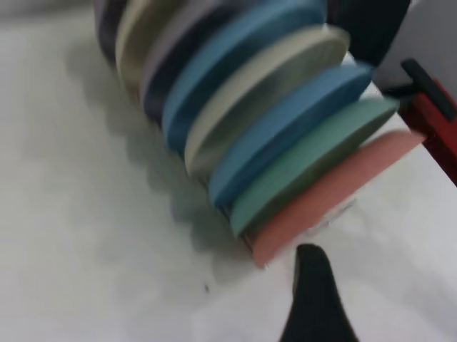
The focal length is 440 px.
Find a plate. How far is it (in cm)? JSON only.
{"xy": [311, 50], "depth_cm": 37.4}
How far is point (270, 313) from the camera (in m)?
0.460
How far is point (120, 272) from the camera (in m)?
0.401
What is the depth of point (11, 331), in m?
0.339
